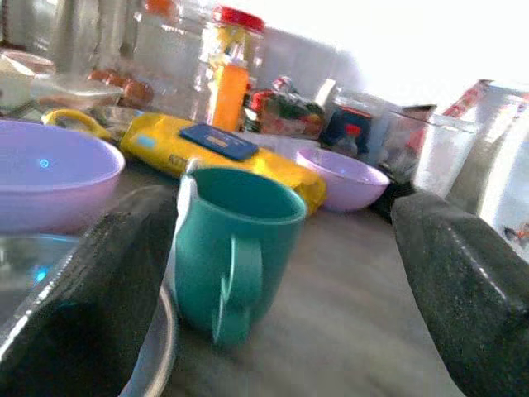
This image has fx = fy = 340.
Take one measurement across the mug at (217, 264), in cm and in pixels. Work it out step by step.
Real span ~ 11.0 cm
Endpoints: (194, 326), (252, 174)
Span in pixels = sqrt((252 - 194)**2 + (326 - 174)**2) = 163 px
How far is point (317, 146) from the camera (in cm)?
56.8
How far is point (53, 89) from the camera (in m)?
0.502
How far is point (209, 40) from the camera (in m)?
0.674
